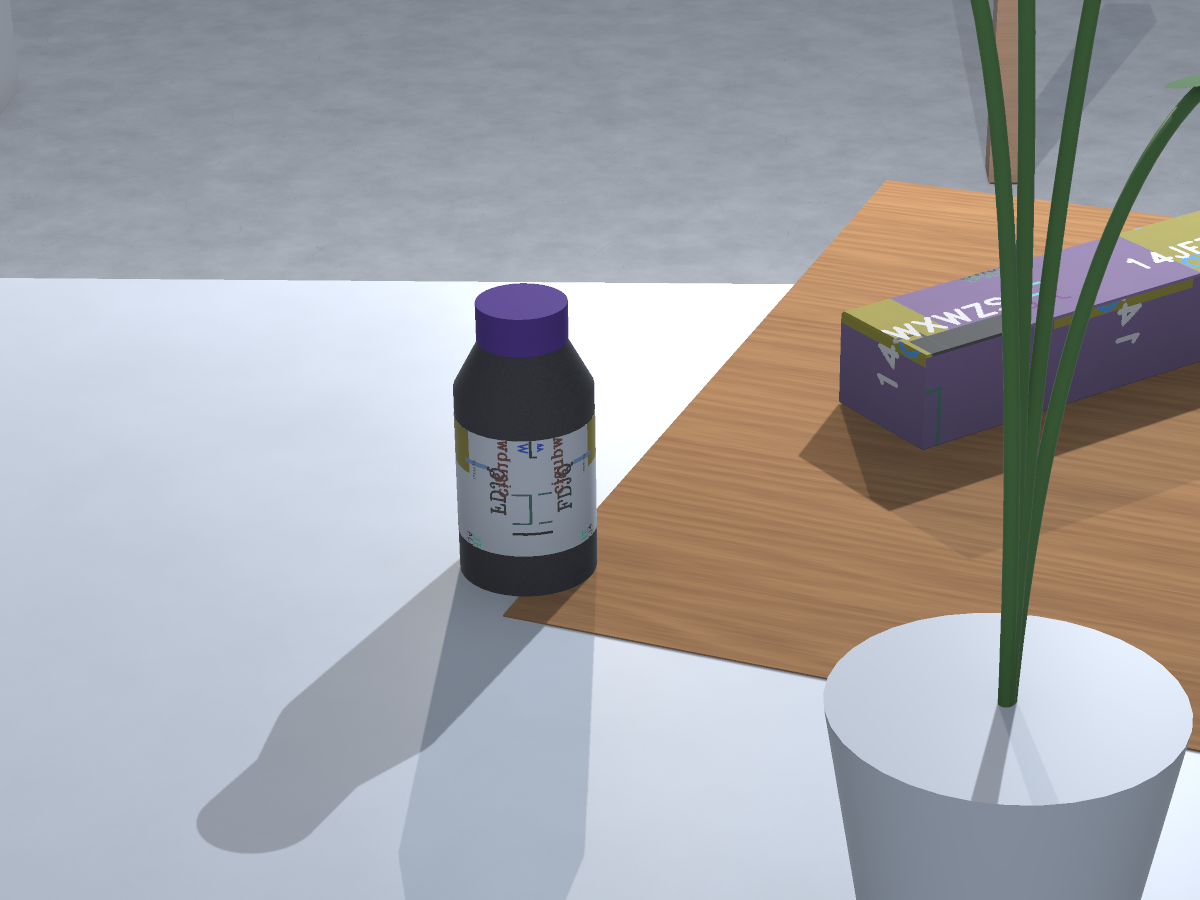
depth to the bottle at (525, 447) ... 0.880 m.
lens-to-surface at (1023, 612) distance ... 0.676 m.
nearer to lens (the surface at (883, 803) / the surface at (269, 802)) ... The surface at (883, 803).
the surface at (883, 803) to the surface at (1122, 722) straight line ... 0.064 m.
